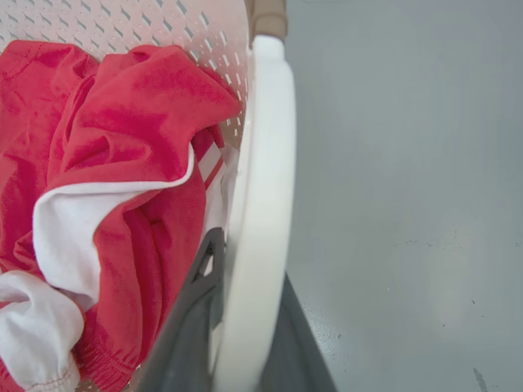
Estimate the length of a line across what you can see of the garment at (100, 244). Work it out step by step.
Actual size ≈ 14.3 cm
Opposite edges: (94, 381), (109, 54)
Apparent size = √((109 - 94)² + (381 - 54)²) = 327 px
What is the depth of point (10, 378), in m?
0.125
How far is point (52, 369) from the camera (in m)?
0.120
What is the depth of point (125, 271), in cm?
12.0
